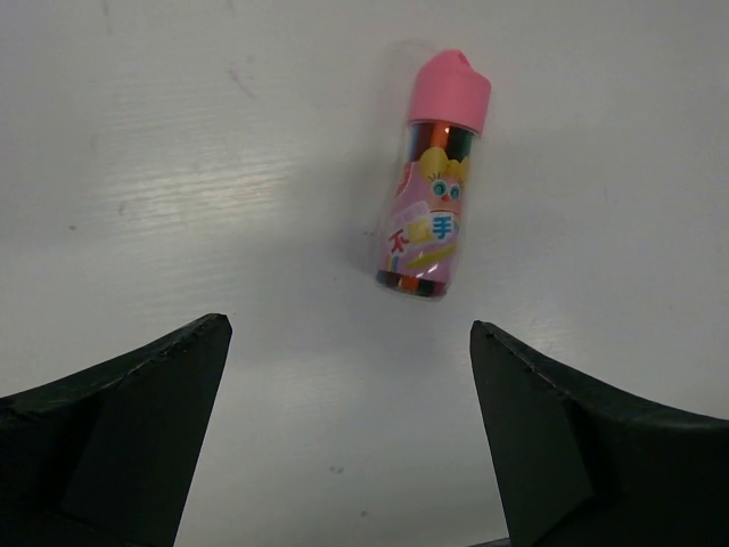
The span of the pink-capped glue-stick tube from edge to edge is 1.3 in.
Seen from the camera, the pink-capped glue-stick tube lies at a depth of 9.0 in.
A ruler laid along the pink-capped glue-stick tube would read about 5.1 in.
